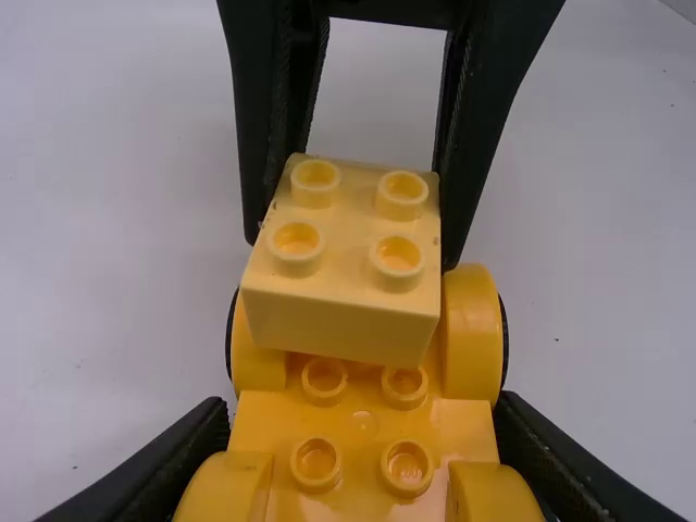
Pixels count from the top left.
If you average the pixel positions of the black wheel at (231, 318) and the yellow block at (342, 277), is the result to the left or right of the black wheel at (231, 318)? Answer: right
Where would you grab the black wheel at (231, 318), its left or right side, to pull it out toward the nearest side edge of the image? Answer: left
